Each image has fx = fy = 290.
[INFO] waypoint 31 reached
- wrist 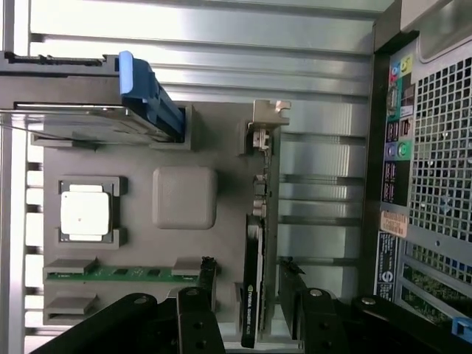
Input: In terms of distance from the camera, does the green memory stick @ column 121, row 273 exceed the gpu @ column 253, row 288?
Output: Yes
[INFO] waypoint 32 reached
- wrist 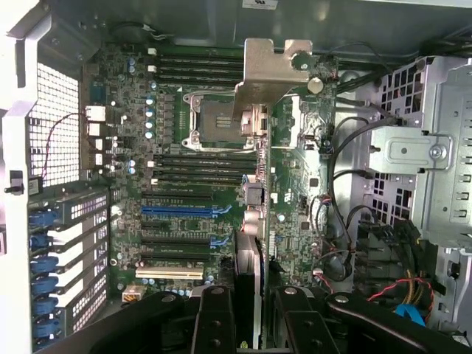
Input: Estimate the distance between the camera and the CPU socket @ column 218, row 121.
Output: Approximately 367 millimetres
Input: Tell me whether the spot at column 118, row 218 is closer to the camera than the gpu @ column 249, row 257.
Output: No
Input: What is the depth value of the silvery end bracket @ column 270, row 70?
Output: Approximately 108 millimetres
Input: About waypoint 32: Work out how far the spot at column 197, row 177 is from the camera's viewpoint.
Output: Approximately 373 millimetres
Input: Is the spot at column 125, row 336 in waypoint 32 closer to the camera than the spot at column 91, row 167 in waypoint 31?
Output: Yes
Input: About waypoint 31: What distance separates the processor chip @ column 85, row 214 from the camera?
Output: Approximately 253 millimetres
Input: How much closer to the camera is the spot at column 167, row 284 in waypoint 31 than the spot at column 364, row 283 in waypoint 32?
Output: 70 millimetres
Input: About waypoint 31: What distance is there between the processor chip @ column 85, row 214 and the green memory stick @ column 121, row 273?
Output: Approximately 61 millimetres
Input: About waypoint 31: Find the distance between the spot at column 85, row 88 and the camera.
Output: Approximately 117 millimetres
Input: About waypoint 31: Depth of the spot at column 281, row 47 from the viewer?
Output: Approximately 273 millimetres
